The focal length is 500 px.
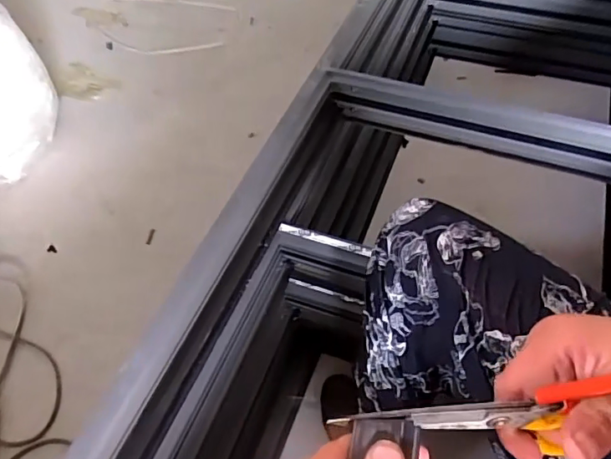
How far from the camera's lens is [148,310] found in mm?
1115

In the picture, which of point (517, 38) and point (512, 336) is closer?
point (512, 336)

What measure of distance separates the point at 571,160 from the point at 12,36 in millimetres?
1296

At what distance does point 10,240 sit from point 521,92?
143.1 centimetres

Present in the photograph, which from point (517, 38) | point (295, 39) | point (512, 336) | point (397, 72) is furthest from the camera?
point (295, 39)

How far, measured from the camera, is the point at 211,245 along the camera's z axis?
71.6 centimetres

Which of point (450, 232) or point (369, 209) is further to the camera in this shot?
point (369, 209)

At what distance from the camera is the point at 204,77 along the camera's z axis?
157.8 centimetres

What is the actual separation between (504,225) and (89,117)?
3.932 ft

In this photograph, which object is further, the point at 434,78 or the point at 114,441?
the point at 434,78

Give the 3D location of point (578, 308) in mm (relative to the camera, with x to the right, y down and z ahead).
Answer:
(250, 72, 455)

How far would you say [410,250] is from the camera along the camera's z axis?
1.796 feet

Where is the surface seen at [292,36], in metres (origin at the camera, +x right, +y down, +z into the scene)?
(-0.042, -0.642, 1.675)

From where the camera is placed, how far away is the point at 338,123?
3.072ft

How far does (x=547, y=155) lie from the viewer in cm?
83.5

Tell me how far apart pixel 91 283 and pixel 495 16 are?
1.269 m

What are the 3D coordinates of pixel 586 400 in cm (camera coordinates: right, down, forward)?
(13.4, 8.2, 23.8)

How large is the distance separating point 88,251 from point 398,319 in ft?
2.862

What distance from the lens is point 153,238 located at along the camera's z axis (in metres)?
1.214

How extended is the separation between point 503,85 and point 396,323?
115.5cm

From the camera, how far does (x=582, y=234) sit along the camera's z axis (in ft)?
3.791

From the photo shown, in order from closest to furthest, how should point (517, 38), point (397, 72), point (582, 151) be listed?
point (582, 151), point (397, 72), point (517, 38)

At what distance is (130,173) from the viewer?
1367 mm
